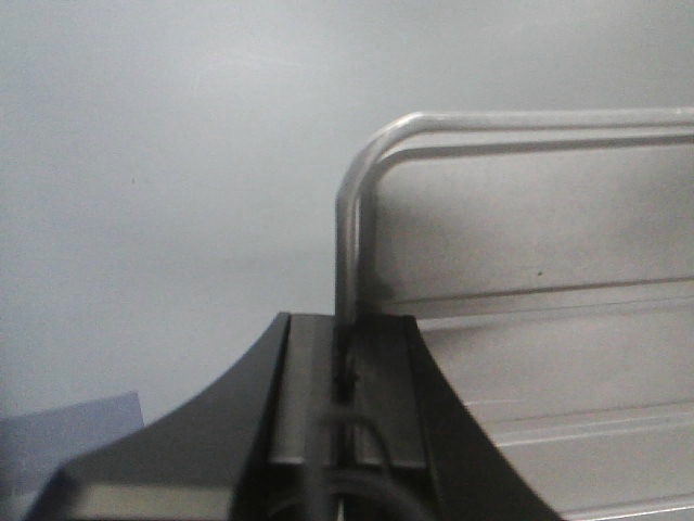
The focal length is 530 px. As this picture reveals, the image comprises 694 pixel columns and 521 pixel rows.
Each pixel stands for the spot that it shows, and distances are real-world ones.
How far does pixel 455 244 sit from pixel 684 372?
9.6cm

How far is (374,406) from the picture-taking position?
8.5cm

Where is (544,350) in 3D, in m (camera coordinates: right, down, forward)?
(0.062, 0.034, 0.159)

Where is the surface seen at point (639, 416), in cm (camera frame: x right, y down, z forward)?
(9.9, 5.8, 17.5)

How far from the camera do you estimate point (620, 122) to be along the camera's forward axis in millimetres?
149

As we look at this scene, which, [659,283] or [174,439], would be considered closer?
[174,439]

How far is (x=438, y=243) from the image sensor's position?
0.456ft

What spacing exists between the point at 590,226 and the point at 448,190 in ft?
0.137

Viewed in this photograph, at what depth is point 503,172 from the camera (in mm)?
137

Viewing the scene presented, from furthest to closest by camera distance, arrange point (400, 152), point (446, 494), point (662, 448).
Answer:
point (662, 448) → point (400, 152) → point (446, 494)

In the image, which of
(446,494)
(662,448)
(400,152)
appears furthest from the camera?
(662,448)

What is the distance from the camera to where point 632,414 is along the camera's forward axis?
0.174 metres

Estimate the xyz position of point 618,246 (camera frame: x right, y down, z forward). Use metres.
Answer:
(0.078, 0.003, 0.147)

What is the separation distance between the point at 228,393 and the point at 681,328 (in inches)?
5.75

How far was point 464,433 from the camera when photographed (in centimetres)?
7.9

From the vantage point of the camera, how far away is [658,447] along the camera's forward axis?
18.3cm

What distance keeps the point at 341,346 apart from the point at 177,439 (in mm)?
46

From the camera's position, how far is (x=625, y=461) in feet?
0.604

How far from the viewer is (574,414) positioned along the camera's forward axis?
0.170 meters

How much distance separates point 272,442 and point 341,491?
1.2cm

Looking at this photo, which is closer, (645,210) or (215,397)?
(215,397)

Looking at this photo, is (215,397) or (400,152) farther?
(400,152)
